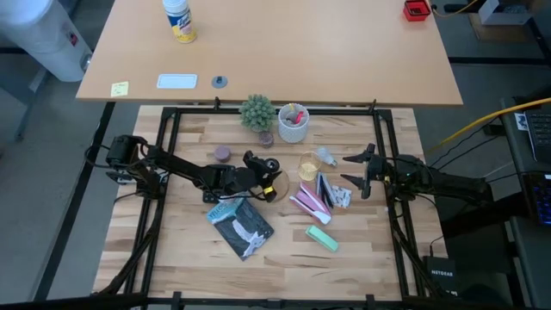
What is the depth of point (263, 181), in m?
0.886
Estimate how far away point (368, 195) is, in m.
0.850
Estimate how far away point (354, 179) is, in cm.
88.7
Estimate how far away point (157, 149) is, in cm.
70.3
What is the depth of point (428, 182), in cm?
83.5
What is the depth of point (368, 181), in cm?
88.6
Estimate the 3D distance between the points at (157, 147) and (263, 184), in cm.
34.2
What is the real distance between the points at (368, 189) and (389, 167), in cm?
10.5
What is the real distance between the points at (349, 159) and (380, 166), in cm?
13.0
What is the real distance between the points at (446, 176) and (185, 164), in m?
0.793
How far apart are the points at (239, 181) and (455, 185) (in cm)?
66.3
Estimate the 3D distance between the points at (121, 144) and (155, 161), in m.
0.095
